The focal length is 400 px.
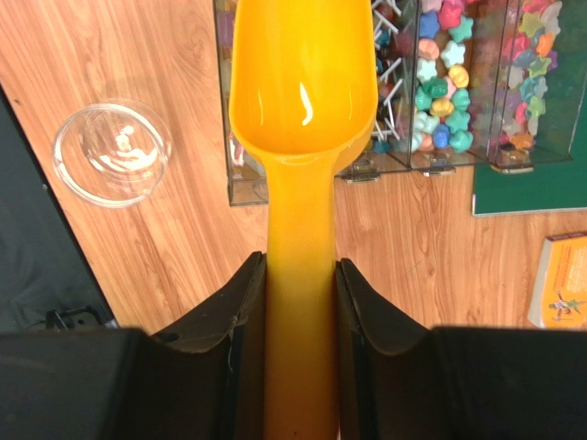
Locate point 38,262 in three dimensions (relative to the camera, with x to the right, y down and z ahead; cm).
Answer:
(-25.3, 4.2, 39.6)

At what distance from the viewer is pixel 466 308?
52.1 cm

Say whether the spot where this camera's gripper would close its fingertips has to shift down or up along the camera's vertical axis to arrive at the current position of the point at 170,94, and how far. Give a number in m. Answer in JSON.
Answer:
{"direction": "up", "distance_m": 0.131}

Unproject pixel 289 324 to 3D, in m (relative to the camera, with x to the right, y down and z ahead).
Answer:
(-0.001, 0.031, 0.119)

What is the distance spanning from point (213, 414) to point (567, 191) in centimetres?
50.4

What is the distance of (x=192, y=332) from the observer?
0.08 m

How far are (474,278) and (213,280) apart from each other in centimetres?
33.0

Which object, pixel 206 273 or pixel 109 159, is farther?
pixel 206 273

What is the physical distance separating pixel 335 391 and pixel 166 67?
325 mm

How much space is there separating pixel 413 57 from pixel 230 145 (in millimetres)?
184

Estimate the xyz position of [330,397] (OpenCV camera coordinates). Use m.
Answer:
(0.011, 0.052, 0.115)

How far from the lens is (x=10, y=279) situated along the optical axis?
0.40 meters

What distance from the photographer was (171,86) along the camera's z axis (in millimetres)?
358

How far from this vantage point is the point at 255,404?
0.10 meters

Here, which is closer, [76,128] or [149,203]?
[76,128]

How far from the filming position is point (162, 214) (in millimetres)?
403

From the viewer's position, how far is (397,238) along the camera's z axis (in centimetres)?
46.0

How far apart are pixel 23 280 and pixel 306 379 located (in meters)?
0.40

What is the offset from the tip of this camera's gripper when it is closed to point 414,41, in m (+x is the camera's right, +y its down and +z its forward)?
(0.100, -0.170, 0.184)

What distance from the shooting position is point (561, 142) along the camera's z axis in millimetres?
368

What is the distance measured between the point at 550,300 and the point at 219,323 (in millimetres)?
572

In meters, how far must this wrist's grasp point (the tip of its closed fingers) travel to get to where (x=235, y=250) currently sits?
0.29

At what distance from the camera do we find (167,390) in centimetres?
4.6

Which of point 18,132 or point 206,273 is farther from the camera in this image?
point 206,273

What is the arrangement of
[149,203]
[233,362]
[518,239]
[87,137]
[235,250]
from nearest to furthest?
[233,362], [87,137], [149,203], [235,250], [518,239]

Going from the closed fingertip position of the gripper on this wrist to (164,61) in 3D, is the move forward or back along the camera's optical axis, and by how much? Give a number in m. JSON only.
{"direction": "forward", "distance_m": 0.200}

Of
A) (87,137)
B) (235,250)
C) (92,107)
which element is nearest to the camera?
(92,107)
